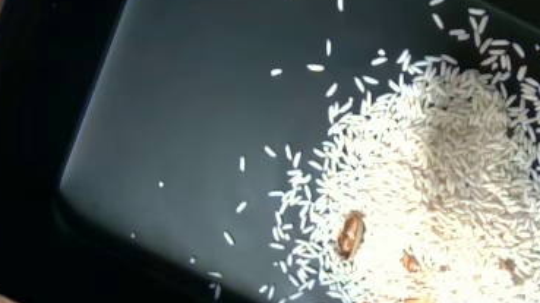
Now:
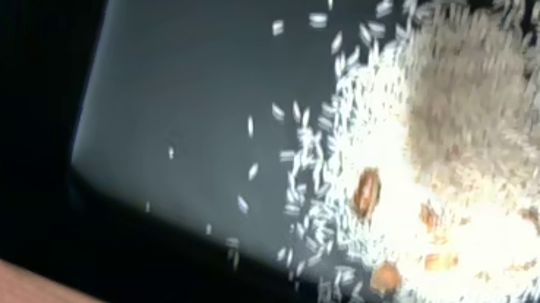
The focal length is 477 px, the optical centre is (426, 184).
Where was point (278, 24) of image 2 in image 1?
[277, 70]
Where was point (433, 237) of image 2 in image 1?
[413, 282]
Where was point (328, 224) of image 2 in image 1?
[311, 264]
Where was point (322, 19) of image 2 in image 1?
[319, 69]
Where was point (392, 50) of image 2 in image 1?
[384, 102]
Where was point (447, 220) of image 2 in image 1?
[427, 266]
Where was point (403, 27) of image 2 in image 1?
[395, 81]
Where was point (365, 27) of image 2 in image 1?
[359, 79]
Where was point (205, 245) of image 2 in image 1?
[187, 277]
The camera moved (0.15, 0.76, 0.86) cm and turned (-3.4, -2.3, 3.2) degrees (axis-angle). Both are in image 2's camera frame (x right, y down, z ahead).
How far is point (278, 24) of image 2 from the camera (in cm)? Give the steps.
Same point in image 1: (277, 70)
Lens distortion: small
Without the rotation = (277, 70) rotated by (3.4, 2.3, -3.2) degrees = (289, 49)
Parallax in y = 49 - 24 = 25 px
Pixels from centre = 49 - 184 = -135 px
Depth = (focal length * move down - pixels from centre * move ahead) / parallax = (477 * 0.76 - (-135) * 0.86) / 25 = (362.52 - (-116.1)) / 25 = 478.62 / 25 = 19.1 cm
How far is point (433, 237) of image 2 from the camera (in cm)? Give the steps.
Same point in image 1: (413, 282)
Lens distortion: small
Without the rotation = (413, 282) rotated by (3.4, 2.3, -3.2) degrees = (437, 253)
Parallax in y = 253 - 237 = 16 px
Pixels from centre = 253 - 184 = 69 px
Depth = (focal length * move down - pixels from centre * move ahead) / parallax = (477 * 0.76 - 69 * 0.86) / 16 = (362.52 - 59.34) / 16 = 303.18 / 16 = 18.9 cm
